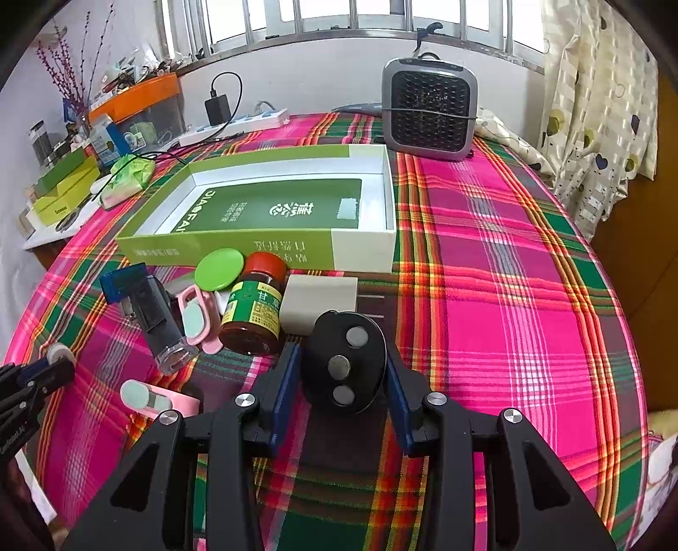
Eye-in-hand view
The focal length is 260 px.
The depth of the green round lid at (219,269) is 14.2 cm.
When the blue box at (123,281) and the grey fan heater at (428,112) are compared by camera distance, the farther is the grey fan heater.
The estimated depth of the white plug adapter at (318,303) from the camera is 13.1 cm.
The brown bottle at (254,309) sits 12.4 cm from the camera.
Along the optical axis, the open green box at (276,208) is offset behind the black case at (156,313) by 9.8 cm.
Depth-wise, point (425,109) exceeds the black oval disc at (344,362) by 13.6 cm.
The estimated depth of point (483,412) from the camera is 10.6 cm.
